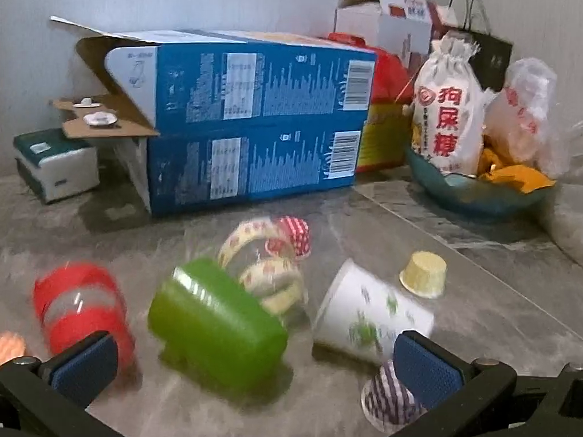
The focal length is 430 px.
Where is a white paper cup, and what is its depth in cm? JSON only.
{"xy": [361, 317], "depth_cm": 28.8}
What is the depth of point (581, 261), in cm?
45.1
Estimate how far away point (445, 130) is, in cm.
50.5
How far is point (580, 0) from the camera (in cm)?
59.9
